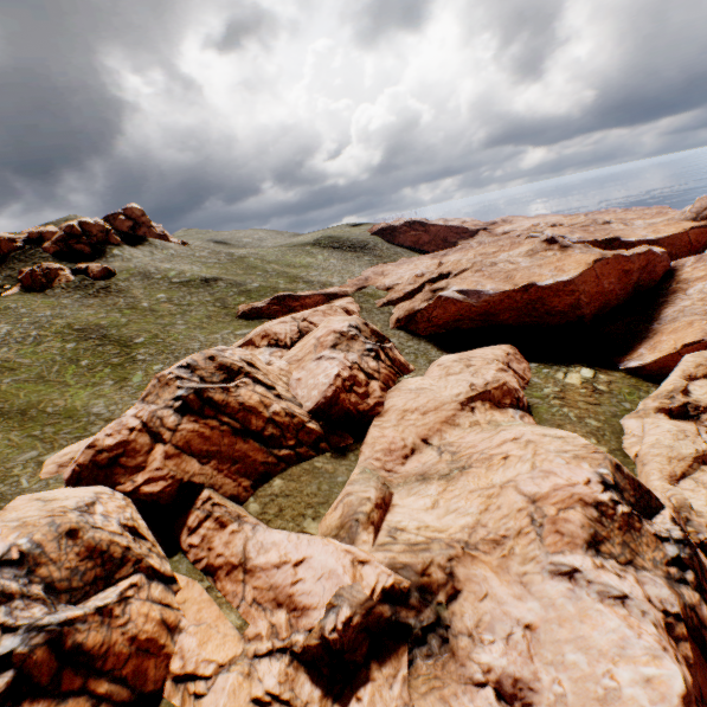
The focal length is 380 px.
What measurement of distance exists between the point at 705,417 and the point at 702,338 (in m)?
10.7

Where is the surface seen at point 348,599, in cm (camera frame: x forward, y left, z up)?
(1784, 24, -1159)

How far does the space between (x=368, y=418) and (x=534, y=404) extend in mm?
16263

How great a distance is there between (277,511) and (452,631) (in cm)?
1236

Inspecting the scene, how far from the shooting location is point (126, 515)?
20.7 m

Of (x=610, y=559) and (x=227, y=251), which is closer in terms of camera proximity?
(x=610, y=559)

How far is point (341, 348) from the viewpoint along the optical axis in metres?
37.4

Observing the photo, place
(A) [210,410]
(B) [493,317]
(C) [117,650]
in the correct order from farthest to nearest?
(B) [493,317], (A) [210,410], (C) [117,650]

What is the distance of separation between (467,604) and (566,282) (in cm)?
4101

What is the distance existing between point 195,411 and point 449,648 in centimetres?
2052

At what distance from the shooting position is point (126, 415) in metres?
26.7

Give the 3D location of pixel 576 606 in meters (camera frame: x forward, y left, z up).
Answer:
(16.34, -9.42, -10.74)

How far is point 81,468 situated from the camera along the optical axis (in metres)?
22.9

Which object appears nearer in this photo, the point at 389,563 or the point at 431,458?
the point at 389,563

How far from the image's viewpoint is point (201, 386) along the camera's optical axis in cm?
2806

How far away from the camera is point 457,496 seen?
77.1ft

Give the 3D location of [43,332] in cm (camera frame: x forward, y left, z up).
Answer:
(4436, 3719, 254)

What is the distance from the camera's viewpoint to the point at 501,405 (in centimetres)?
3331

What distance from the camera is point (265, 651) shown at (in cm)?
1735

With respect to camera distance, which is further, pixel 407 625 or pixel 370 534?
pixel 370 534

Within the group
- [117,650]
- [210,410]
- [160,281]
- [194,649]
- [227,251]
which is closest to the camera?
[117,650]

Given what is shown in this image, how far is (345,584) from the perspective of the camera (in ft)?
61.6

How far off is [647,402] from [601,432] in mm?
5554
